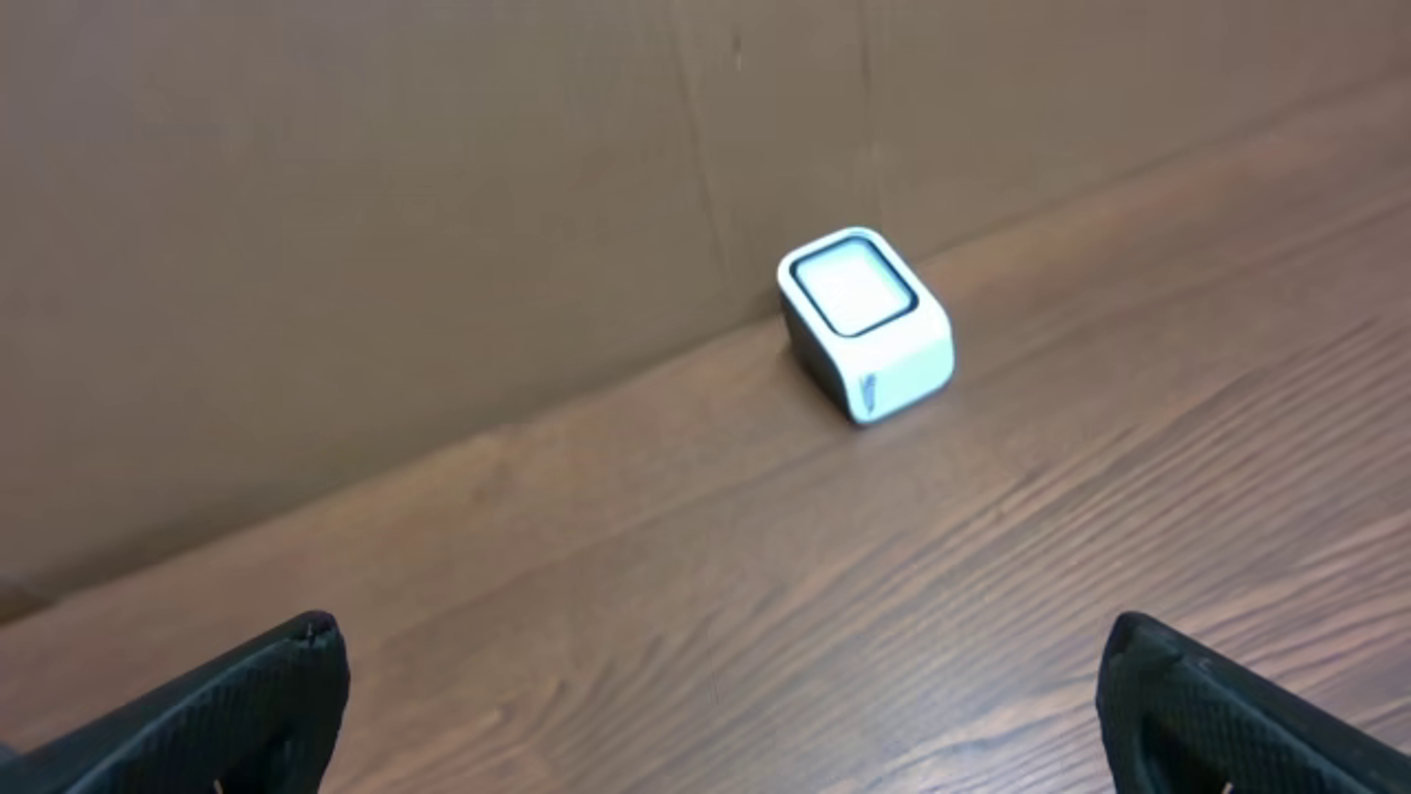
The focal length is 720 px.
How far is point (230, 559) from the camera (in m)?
0.571
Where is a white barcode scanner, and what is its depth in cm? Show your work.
Position in the image: (865, 318)
Edge pixels: (823, 239), (906, 405)
Size in pixels = √((906 - 823)² + (405 - 239)²) = 186 px
Real size ≈ 14.0 cm
Distance from the camera = focal length · real size / size in pixels = 720 · 14.0 / 186 = 54.2 cm
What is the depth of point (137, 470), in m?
0.572
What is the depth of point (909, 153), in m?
0.599
